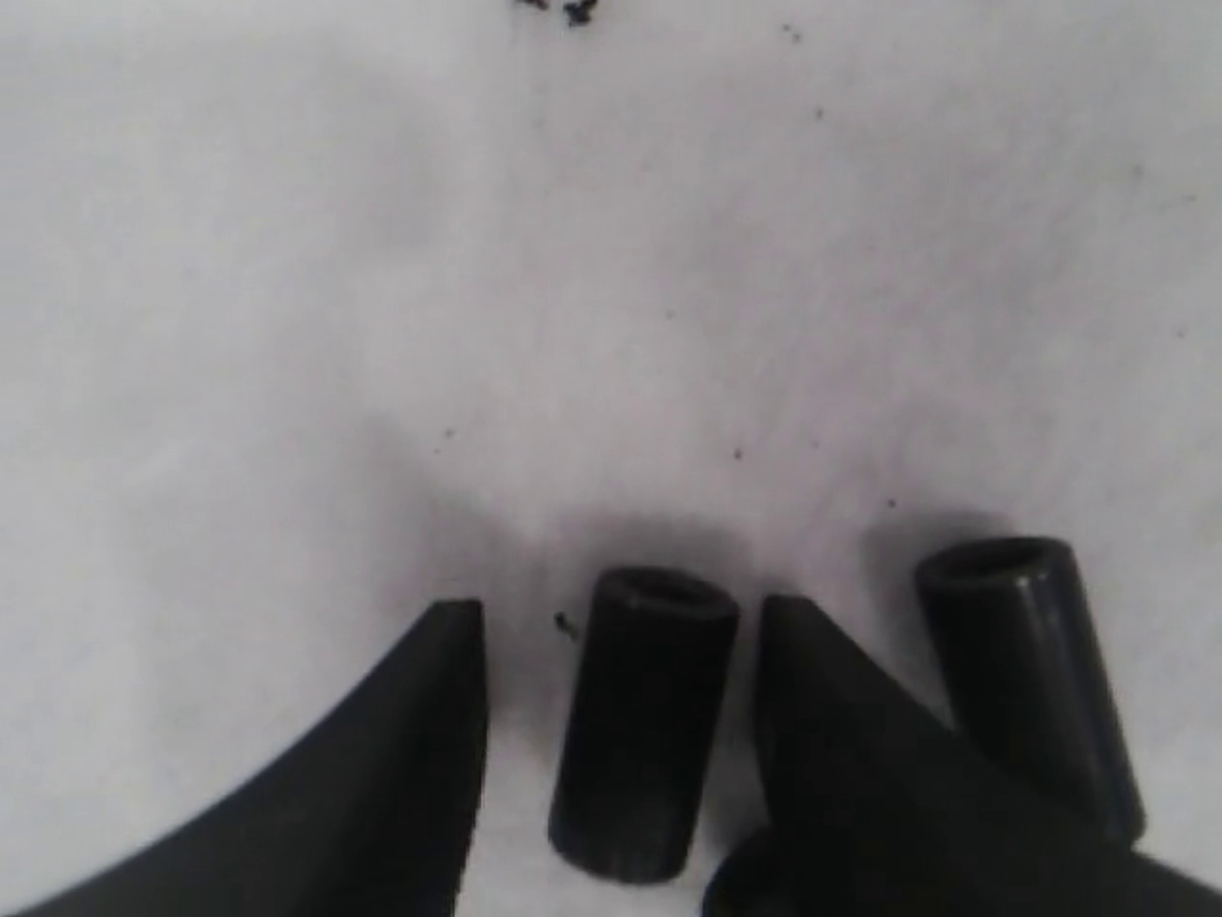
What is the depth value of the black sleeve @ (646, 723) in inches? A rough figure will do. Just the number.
4
